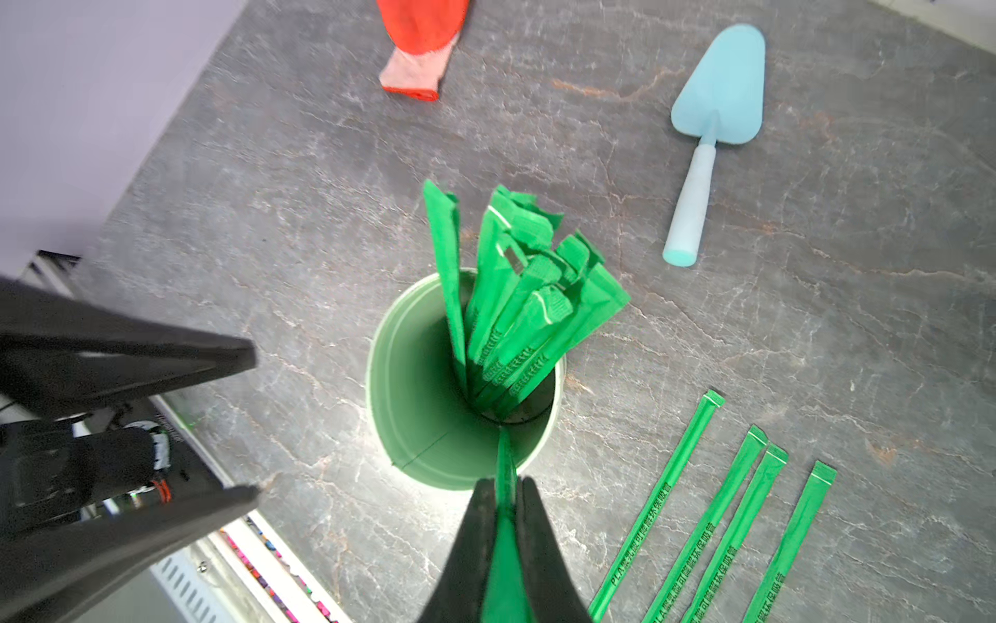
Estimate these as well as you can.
How far left or right should I steer the arm to line up with the pale mint cup at (409, 377)? Use cm. Leave out the unit. Positive means right.
=> -5.7
How far does the hand need to go straight ahead to be even with the light blue trowel at (717, 107)? Use cm. Leave out the unit.
=> 28.8
What planar move lines the claw up with the light blue trowel at (717, 107), no forward motion? Use cm. Leave out the unit. Positive means right and down.
=> +18.9, -9.4
What's the remaining forward stroke to the pale mint cup at (409, 377)? Use cm. Leave out the unit.
=> 10.9
